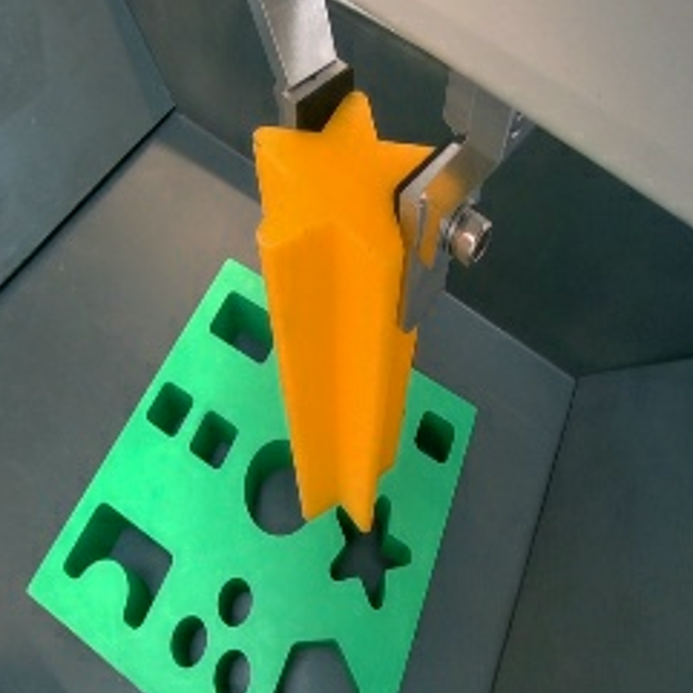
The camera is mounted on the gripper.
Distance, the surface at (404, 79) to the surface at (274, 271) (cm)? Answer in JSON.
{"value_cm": 30.9}
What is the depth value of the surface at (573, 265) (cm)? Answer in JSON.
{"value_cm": 37.3}
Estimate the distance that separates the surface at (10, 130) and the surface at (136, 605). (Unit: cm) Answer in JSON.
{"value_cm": 35.9}
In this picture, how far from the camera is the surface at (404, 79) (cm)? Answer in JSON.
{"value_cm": 37.7}
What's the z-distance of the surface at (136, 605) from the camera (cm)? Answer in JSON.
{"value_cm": 29.7}
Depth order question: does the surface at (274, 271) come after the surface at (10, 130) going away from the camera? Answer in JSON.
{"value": false}
